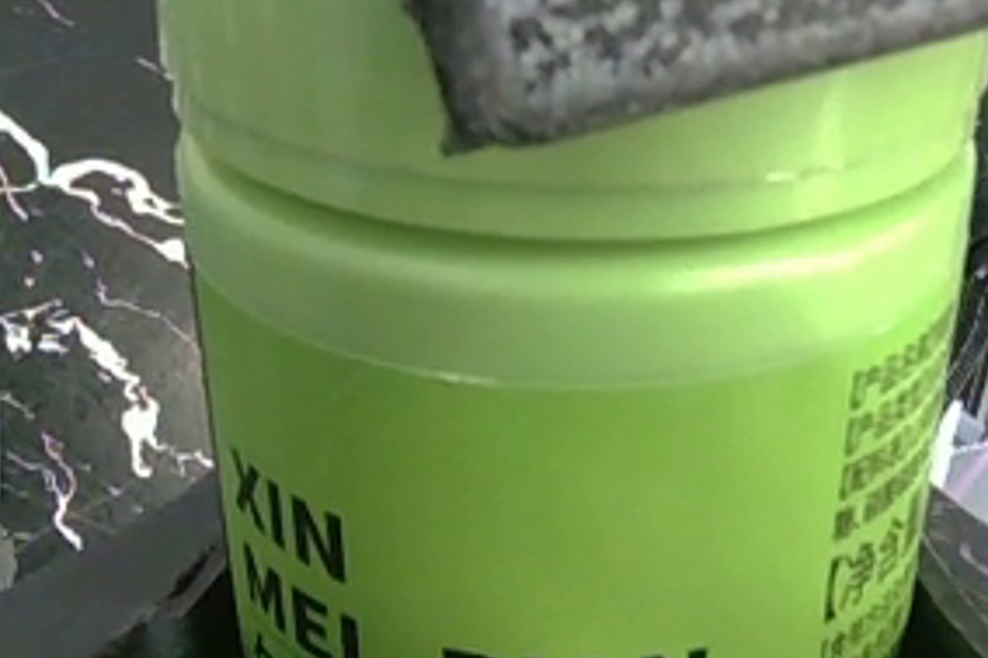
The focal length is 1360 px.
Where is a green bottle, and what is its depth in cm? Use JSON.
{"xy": [572, 416], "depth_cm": 7.1}
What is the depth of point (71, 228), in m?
0.399
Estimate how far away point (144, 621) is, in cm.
8.6
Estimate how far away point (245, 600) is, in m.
0.092
